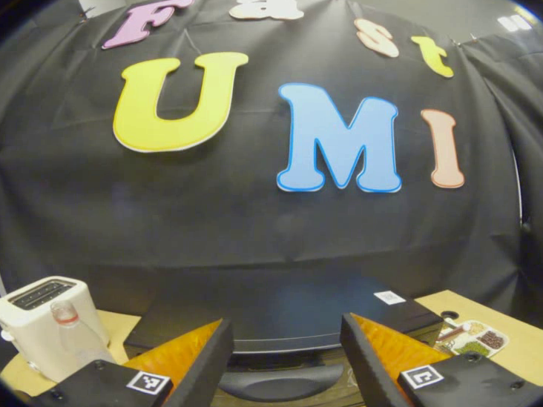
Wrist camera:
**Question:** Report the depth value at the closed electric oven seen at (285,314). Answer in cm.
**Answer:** 23.9 cm

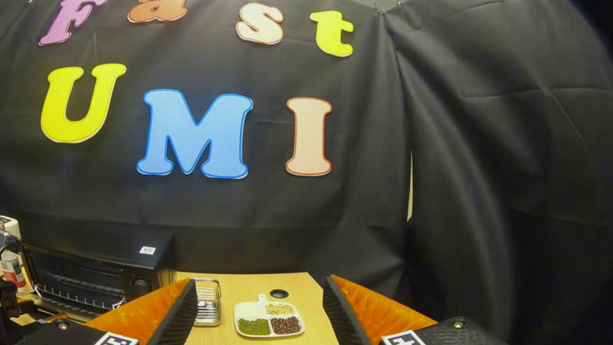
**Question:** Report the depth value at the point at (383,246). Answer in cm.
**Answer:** 91.6 cm

